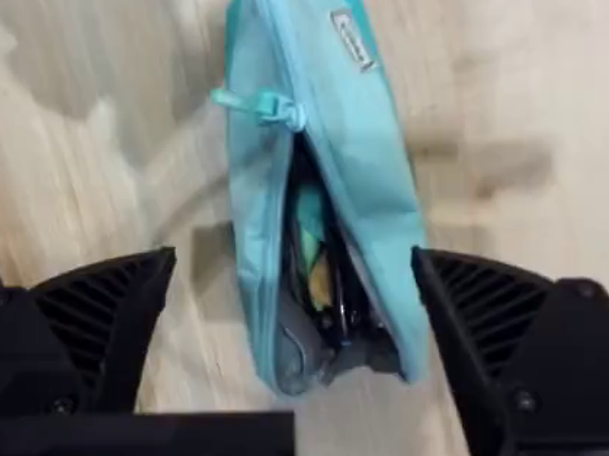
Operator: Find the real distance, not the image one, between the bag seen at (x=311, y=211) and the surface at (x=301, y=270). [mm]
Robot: 35 millimeters.
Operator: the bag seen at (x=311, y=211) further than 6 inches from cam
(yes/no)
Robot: Yes.
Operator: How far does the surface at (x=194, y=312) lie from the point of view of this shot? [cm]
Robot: 35.4 centimeters.
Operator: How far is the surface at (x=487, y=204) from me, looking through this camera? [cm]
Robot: 32.5 centimeters.
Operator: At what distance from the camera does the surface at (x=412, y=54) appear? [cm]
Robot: 31.1 centimeters.
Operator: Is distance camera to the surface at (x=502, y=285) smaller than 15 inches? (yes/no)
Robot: Yes.
